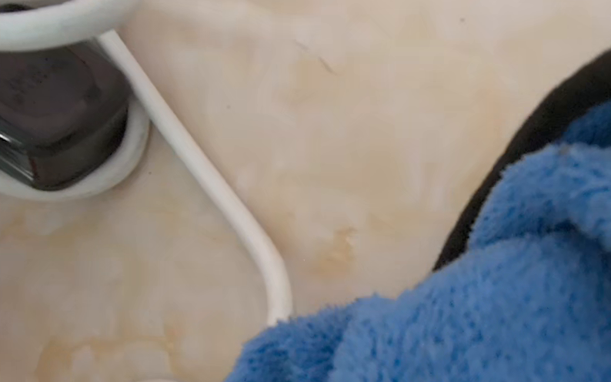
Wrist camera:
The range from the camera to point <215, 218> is 163 millimetres.
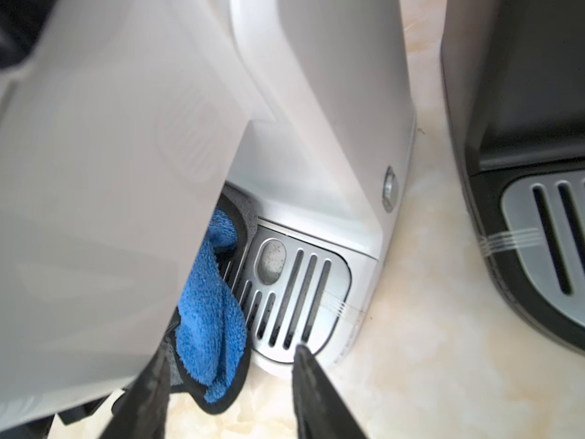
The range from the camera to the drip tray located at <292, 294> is 203 millimetres.
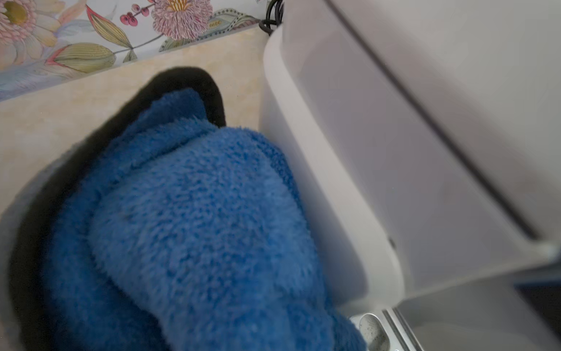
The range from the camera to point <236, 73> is 354 millimetres.
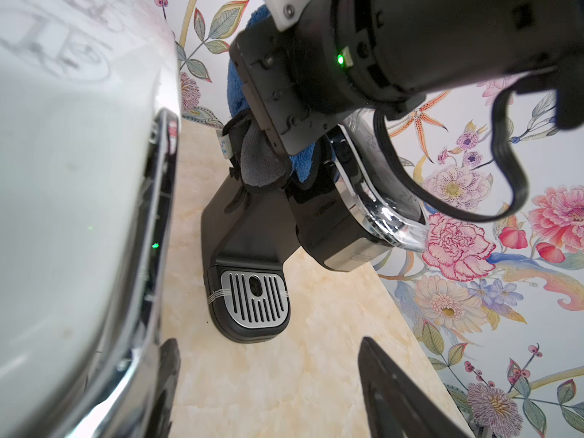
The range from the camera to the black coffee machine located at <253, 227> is 278 millimetres.
